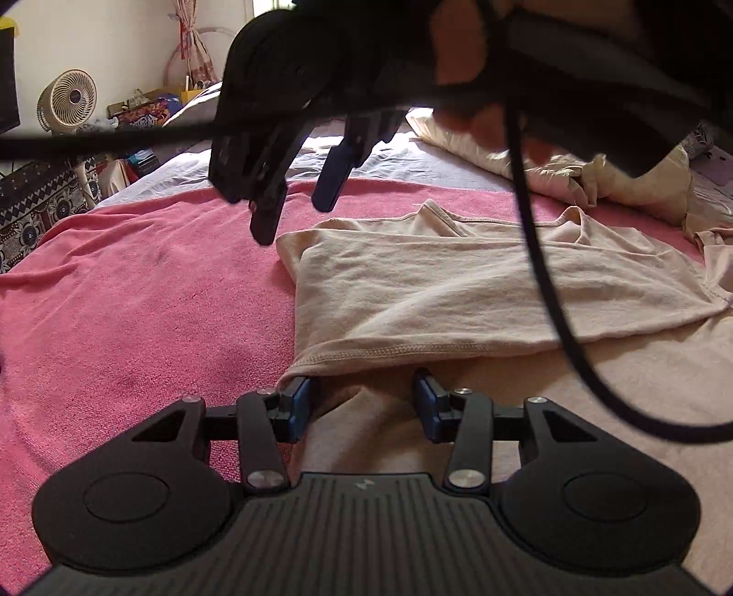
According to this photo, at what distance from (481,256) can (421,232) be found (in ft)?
0.21

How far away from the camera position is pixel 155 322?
0.20 m

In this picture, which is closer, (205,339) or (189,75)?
(205,339)

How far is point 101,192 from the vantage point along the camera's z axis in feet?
3.85

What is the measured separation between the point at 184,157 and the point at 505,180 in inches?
27.19

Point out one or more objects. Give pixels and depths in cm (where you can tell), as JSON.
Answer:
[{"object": "black cable", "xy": [550, 298]}, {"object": "beige shirt", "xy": [481, 294], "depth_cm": 19.1}, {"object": "pink blanket", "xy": [138, 321], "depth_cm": 19.7}, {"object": "small fan", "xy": [69, 101]}, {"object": "cream duvet", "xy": [619, 184], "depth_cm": 34.2}]

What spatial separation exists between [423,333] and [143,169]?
176.9 centimetres

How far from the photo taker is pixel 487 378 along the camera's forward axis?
149mm

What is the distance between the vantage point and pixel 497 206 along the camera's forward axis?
1.162 feet

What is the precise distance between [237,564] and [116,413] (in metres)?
0.15

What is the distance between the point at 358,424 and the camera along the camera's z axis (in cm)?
12.9

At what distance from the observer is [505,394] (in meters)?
0.14

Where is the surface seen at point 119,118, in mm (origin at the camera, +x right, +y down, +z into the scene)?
(-1361, -981, 1302)

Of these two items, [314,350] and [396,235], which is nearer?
[314,350]

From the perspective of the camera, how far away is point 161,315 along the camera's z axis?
0.20 m

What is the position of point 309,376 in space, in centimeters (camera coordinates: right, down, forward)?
(-2.4, 3.2, 13.6)

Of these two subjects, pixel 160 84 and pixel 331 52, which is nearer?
pixel 331 52

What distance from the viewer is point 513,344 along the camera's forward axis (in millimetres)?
157
